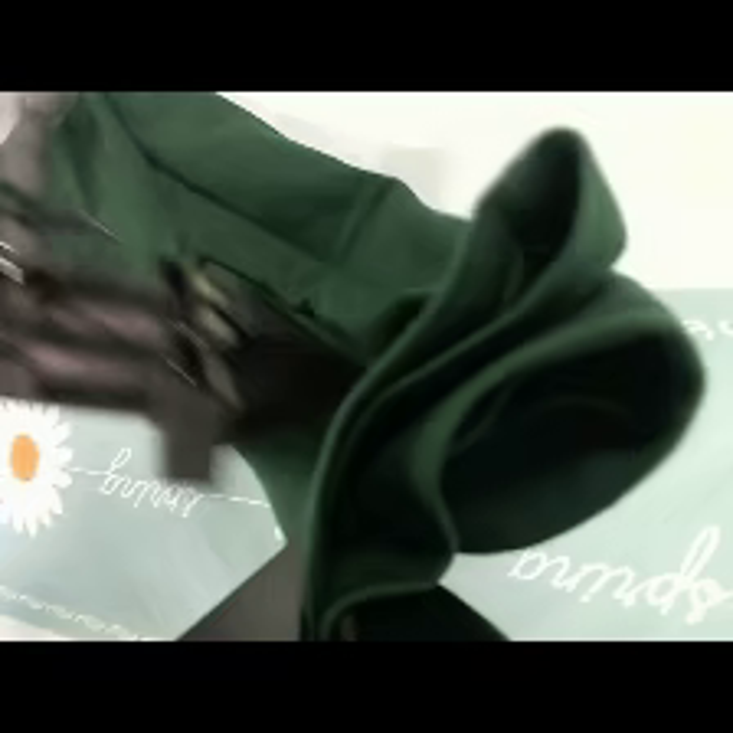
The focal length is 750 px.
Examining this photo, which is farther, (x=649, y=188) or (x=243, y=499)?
(x=243, y=499)

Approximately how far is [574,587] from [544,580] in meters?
0.015

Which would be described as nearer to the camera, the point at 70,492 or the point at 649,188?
the point at 649,188

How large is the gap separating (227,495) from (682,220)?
30.6 centimetres

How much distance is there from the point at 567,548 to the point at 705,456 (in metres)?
0.078

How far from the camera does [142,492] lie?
540mm

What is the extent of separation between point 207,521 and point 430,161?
26.8cm

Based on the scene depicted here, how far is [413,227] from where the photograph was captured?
40.1 cm

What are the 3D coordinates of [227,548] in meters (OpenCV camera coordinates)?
(-0.060, 0.093, 0.493)

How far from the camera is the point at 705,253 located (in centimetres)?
33.7

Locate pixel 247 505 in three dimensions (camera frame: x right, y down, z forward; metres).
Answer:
(-0.046, 0.063, 0.482)

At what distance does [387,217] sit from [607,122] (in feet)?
0.380

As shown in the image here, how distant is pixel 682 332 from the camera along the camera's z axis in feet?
1.128

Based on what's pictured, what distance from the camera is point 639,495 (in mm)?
356

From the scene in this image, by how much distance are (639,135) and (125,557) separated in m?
0.426

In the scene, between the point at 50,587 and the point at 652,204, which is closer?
the point at 652,204

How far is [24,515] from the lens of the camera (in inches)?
24.32

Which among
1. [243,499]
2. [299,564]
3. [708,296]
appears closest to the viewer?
[299,564]

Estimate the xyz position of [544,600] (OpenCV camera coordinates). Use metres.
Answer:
(0.115, 0.098, 0.380)

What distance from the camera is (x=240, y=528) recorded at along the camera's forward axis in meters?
0.485

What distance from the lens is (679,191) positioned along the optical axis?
0.343 m

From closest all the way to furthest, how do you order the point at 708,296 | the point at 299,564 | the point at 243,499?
the point at 299,564 < the point at 708,296 < the point at 243,499

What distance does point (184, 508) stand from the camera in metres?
0.516
